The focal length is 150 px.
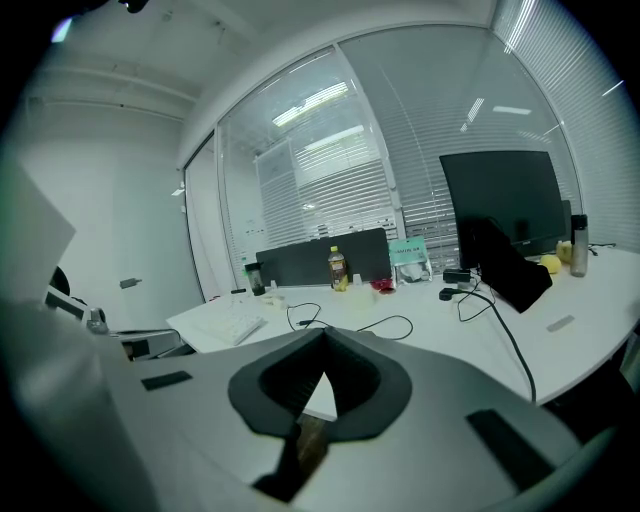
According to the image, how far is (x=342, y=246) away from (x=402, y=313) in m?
0.405

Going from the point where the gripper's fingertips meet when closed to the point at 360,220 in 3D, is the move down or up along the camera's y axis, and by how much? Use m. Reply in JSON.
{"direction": "up", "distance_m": 0.224}

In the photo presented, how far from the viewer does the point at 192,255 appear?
1532mm

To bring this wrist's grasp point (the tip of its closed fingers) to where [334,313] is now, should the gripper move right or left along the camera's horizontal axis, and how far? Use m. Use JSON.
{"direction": "right", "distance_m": 0.046}

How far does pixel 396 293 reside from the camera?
0.520m

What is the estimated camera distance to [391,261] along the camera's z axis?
0.624m

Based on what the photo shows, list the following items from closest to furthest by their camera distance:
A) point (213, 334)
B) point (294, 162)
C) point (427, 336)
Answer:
point (427, 336) < point (213, 334) < point (294, 162)

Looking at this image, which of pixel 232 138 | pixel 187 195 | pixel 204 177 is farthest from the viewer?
pixel 187 195

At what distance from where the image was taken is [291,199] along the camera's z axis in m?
0.873

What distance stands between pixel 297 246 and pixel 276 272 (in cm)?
23.6

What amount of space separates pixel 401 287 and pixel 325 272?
14.53 inches

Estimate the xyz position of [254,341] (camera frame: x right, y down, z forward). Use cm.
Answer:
(-20.0, 25.3, 38.7)

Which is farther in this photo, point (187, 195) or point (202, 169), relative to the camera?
point (187, 195)

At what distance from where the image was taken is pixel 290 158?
33.12 inches

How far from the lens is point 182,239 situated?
143.4 centimetres

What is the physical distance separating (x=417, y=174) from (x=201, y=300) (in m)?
2.369

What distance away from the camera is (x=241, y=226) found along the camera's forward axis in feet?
3.583

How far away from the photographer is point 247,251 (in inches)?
42.74

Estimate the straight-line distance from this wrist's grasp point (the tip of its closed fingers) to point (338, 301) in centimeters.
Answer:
49.1

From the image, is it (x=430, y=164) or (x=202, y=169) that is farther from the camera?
(x=202, y=169)

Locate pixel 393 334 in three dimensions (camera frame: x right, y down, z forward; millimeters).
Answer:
(167, 188, 315)

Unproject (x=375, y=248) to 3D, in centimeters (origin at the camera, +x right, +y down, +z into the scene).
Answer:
(23.3, -3.0, 64.9)

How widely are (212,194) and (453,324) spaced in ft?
6.961

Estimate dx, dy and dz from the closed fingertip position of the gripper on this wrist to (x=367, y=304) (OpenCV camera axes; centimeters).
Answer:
(15.4, 10.9, 36.7)

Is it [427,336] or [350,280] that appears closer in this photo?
[427,336]

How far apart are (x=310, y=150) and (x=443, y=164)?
68.6 cm

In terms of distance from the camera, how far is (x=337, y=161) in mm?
720
